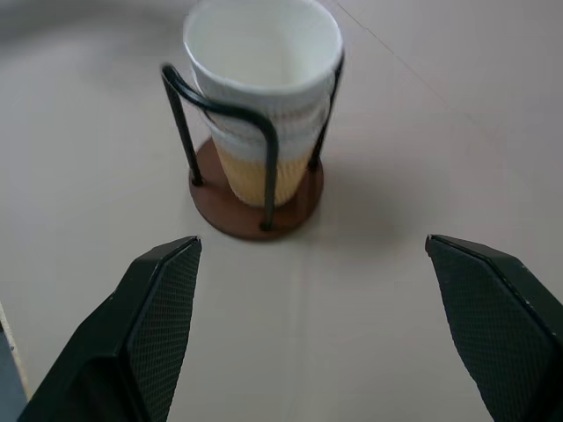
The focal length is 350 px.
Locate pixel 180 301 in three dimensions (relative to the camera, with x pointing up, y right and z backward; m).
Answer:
(-0.022, -0.023, -0.083)

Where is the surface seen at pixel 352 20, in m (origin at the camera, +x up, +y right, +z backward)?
(0.211, 0.083, -0.382)

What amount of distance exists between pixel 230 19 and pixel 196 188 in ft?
0.434

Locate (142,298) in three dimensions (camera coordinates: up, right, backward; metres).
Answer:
(-0.016, -0.025, -0.065)

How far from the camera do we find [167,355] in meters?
0.073

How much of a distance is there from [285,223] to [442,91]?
8.58 inches

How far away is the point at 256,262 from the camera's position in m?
0.259

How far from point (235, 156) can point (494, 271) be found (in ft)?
0.535

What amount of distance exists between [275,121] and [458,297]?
12.0cm

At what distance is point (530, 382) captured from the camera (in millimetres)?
62

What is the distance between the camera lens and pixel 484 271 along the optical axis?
0.244 feet

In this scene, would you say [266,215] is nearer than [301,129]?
No

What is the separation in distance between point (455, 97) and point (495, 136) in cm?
5.5

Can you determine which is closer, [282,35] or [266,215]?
[282,35]

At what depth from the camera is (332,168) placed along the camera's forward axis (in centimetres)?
29.2

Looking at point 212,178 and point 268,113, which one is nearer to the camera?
point 268,113

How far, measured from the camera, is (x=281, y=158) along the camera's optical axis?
0.205 meters

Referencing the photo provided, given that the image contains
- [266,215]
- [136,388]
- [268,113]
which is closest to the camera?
[136,388]

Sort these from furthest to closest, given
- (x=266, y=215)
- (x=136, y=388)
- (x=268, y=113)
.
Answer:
(x=266, y=215) > (x=268, y=113) > (x=136, y=388)

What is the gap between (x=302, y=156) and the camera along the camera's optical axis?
0.218m

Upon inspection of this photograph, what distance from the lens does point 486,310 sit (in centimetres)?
7.4

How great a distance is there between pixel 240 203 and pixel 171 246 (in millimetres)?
183

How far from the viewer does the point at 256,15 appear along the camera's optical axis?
18.6 cm
